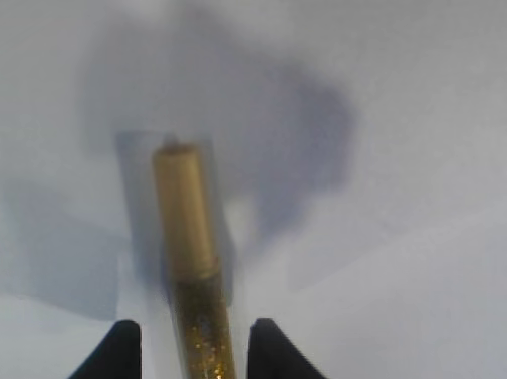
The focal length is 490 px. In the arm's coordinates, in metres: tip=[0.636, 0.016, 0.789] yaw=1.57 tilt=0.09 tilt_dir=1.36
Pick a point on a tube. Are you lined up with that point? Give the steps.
Tube: pixel (201, 332)
Where the gripper would land: (192, 336)
Error right in the image ≈ 0.002 m
Error up in the image ≈ 0.002 m
Image right, in the arm's axes = (cos(yaw), sin(yaw)) = (cos(1.57), sin(1.57)) = (0.001, 1.000)
Image up, in the arm's axes = (-sin(yaw), cos(yaw)) = (-1.000, 0.001)
Move = error right × image right + error up × image up = 0.002 × (0.001, 1.000) + 0.002 × (-1.000, 0.001) = (-0.002, 0.002) m
New position = tip + move = (0.636, 0.016) + (-0.002, 0.002) = (0.634, 0.018) m
Distance to move = √((-0.002)² + 0.002²) = 0.003 m
Lined up (within 0.02 m)? 0.003 < 0.02, so yes
